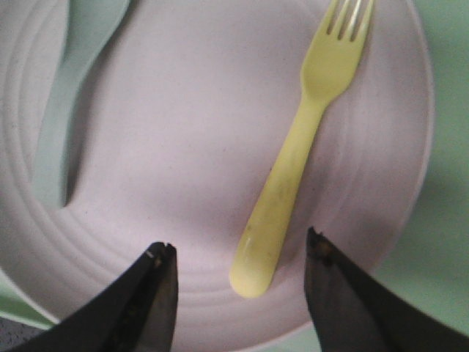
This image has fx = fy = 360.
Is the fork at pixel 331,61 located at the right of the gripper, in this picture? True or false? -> True.
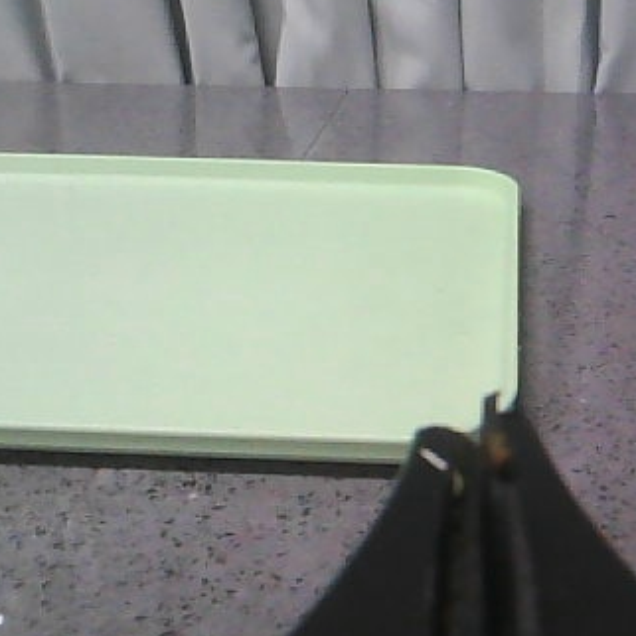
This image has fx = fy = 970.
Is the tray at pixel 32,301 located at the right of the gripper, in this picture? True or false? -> False.
